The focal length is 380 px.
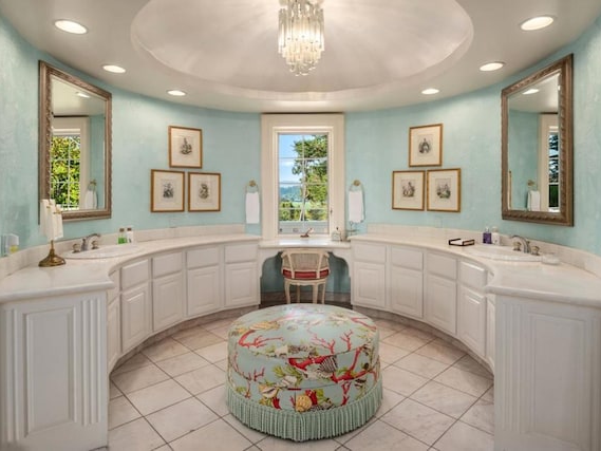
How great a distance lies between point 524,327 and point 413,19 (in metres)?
2.46

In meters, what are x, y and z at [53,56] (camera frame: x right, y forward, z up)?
(-1.87, 2.89, 1.28)

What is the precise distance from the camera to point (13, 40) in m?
2.38

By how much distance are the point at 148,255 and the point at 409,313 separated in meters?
2.58

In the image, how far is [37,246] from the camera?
106 inches

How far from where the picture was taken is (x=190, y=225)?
447 centimetres

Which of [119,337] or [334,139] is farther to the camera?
[334,139]

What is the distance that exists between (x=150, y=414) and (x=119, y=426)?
0.18 meters

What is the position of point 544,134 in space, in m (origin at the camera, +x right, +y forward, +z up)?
(1.83, 2.87, 0.68)

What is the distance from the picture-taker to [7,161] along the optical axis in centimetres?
230

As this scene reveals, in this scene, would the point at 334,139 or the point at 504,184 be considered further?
the point at 334,139

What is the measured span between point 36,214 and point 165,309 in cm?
137

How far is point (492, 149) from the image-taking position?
365 centimetres

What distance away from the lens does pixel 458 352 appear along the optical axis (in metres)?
3.37

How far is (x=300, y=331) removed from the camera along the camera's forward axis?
238 centimetres

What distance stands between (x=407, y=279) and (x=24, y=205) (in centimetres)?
330

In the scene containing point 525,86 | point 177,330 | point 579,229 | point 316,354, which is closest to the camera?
point 316,354

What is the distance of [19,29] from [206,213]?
254 cm

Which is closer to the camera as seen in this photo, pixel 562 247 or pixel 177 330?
pixel 562 247

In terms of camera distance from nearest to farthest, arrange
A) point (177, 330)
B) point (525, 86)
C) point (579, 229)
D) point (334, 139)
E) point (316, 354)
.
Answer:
1. point (316, 354)
2. point (579, 229)
3. point (525, 86)
4. point (177, 330)
5. point (334, 139)

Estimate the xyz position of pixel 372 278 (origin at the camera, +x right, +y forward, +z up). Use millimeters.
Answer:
(795, 4239, -585)

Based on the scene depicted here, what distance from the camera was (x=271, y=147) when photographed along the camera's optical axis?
4828 millimetres

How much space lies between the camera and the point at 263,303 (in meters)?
4.80
